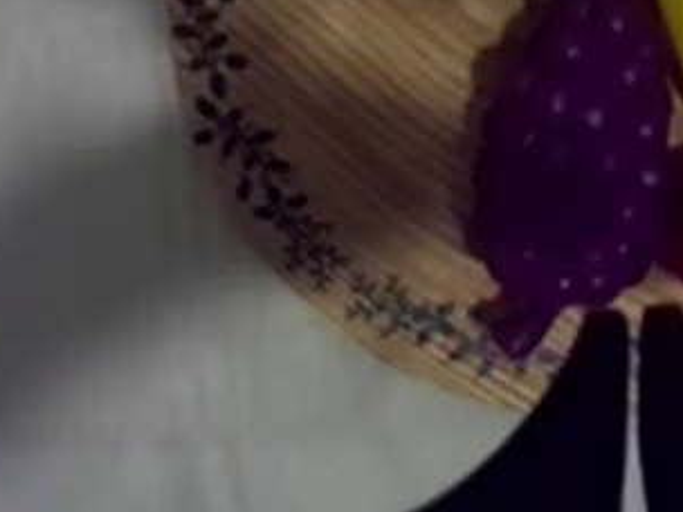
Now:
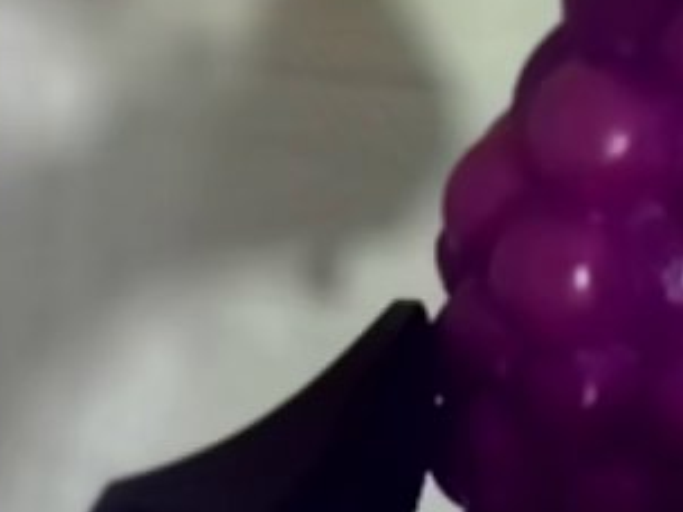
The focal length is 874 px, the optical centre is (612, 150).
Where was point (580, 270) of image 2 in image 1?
out of view
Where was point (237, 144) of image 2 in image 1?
out of view
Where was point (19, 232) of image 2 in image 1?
out of view
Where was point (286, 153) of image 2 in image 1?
out of view
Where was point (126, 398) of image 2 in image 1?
out of view
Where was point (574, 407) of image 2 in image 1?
out of view
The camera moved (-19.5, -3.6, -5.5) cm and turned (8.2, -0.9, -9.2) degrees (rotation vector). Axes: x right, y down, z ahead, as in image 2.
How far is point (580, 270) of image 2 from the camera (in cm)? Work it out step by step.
In image 1: out of view, so can't triangulate
Depth by eye ≈ 10.7 cm
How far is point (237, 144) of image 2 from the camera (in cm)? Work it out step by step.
In image 1: out of view, so can't triangulate
Depth by eye ≈ 31.6 cm
